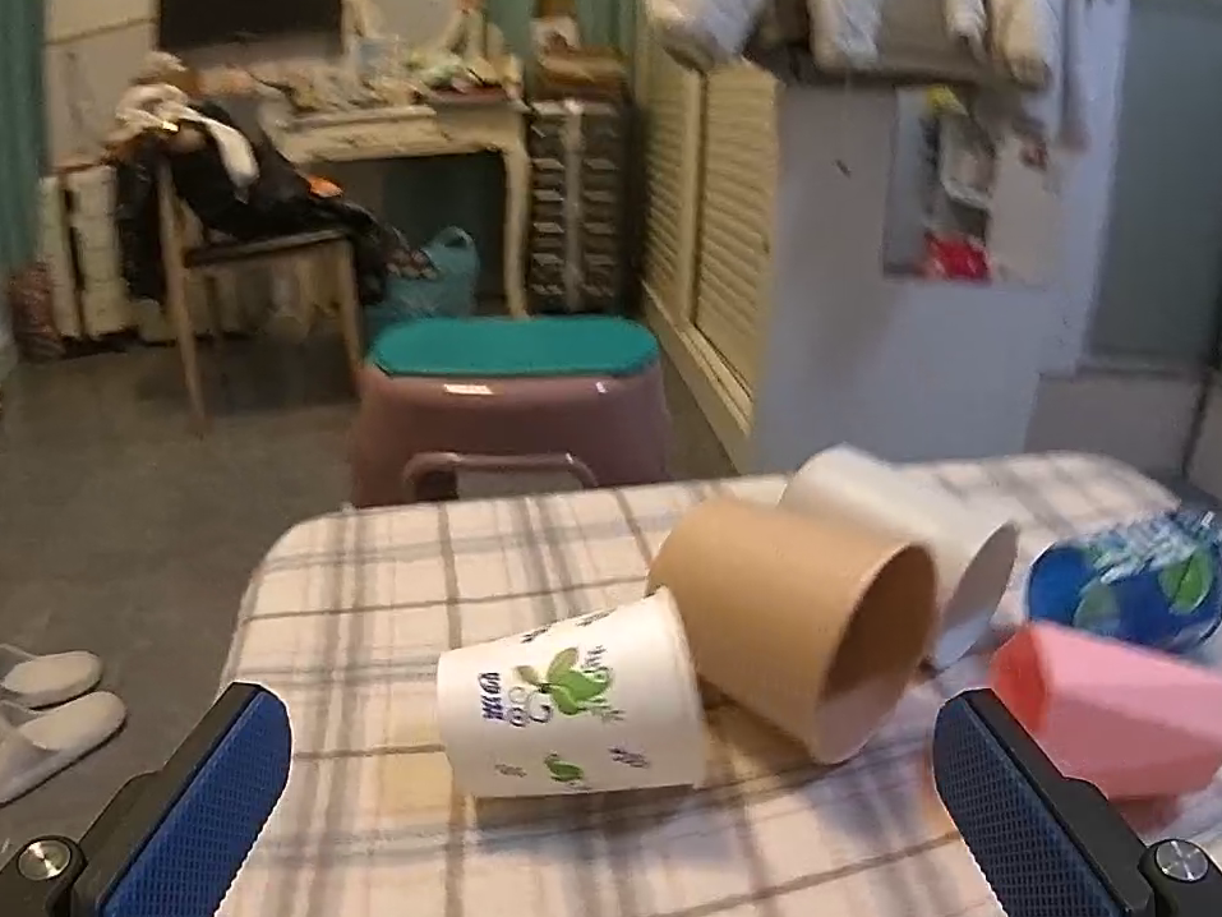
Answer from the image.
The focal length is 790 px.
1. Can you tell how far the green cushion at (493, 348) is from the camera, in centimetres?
84.1 cm.
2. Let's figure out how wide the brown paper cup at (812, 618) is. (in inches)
2.9 in.
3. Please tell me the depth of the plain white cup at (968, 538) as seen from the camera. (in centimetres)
29.9 cm.
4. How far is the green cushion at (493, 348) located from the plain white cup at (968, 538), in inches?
24.7 in.
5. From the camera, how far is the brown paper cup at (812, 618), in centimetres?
24.7 cm.
